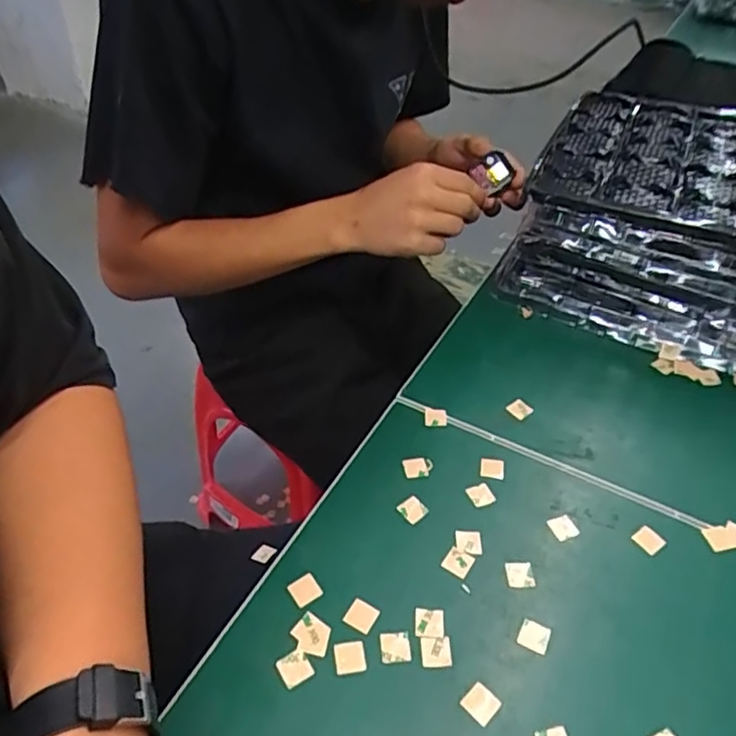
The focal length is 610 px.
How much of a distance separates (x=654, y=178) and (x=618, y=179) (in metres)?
0.042

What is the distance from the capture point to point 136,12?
1.540 feet

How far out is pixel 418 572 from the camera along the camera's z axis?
361 mm

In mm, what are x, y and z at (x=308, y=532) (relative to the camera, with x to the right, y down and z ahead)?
(-37, 101, 376)

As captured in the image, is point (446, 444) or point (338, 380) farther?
point (338, 380)

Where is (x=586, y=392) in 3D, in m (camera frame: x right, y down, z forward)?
(0.173, 0.019, 0.483)

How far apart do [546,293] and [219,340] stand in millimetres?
420

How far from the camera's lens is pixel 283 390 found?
2.434ft

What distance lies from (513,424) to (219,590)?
258 millimetres

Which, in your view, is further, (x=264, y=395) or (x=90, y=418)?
(x=264, y=395)

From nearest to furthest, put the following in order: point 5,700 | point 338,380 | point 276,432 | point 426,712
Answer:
point 5,700, point 426,712, point 338,380, point 276,432

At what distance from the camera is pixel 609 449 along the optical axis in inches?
17.20

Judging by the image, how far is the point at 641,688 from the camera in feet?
1.042

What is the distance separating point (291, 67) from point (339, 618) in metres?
0.511

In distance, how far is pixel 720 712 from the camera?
307mm

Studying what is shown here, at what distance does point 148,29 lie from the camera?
1.585 feet

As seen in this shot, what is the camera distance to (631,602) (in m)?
0.353

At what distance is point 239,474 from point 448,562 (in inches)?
50.07

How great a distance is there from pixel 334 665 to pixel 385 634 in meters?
0.032

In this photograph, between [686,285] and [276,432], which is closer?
[686,285]

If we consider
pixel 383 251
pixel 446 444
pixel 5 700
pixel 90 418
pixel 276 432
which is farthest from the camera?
pixel 276 432

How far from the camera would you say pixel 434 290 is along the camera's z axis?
88.1 cm

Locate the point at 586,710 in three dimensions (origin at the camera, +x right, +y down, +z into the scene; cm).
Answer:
(11.0, 17.2, 30.7)
